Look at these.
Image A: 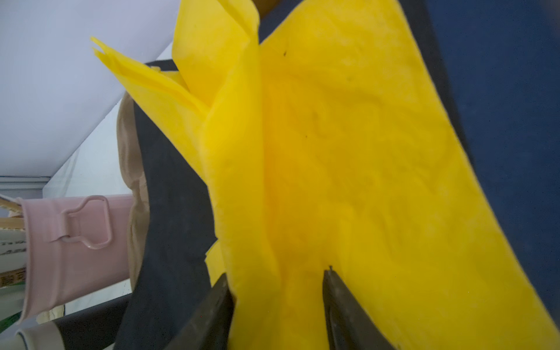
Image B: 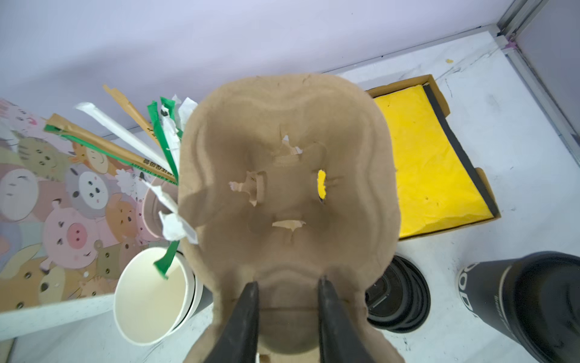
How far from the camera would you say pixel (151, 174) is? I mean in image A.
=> 15.8cm.
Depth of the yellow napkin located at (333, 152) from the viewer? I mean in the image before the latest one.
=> 10.2cm.
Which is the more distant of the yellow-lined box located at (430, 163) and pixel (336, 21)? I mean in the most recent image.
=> Pixel (336, 21).
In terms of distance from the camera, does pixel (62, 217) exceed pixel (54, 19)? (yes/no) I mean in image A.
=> No.
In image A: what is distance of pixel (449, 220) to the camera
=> 8.2cm.
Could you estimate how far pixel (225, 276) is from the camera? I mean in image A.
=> 8.7cm.
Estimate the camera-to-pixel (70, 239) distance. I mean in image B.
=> 21.7cm.
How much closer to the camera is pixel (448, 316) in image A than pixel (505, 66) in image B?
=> 27.0cm.
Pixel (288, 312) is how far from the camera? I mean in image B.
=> 9.3cm.
